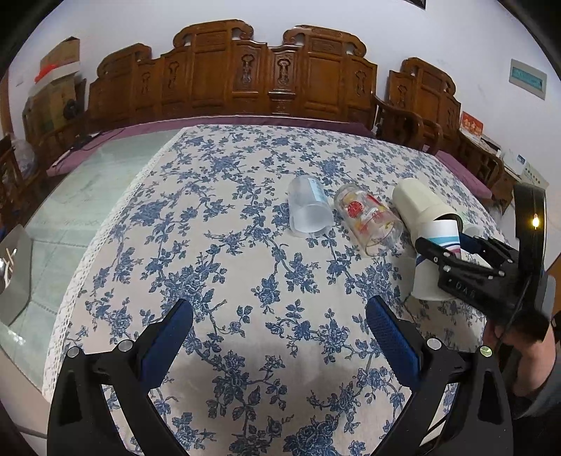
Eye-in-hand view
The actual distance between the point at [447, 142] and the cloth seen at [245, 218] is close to 174.3 cm.
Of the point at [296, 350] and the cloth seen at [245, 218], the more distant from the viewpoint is the cloth seen at [245, 218].
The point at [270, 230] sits 30.2 cm from the camera.
